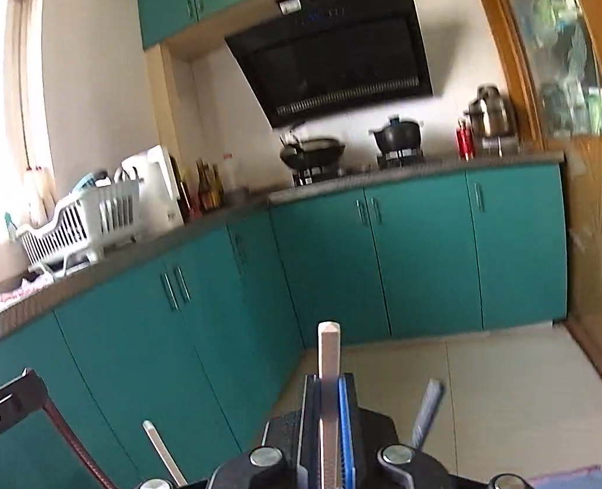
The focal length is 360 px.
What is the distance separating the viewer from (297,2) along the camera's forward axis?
5.014 ft

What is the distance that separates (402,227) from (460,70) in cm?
101.7

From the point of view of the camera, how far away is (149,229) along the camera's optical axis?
1020mm

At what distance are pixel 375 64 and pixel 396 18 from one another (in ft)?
0.92

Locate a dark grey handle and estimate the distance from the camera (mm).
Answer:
[428,411], 155 mm

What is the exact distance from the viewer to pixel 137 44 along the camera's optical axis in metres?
1.60

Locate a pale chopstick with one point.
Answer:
(329, 442)

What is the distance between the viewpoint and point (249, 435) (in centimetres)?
109.9

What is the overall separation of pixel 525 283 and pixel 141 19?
2.38 m

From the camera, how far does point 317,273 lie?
1.60 metres

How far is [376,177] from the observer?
55.92 inches

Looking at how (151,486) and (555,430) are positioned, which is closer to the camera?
(151,486)

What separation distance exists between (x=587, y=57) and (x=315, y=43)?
3.965 feet

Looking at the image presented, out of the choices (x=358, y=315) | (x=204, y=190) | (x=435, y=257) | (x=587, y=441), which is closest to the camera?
(x=587, y=441)

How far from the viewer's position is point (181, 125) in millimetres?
1824

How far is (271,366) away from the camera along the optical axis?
53.66 inches

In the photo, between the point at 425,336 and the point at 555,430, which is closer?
the point at 555,430

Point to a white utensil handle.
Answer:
(162, 455)

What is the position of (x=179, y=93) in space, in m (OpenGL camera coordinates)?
(-0.700, 0.882, -1.874)

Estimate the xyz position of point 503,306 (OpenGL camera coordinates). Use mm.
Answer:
(890, -252, -1394)
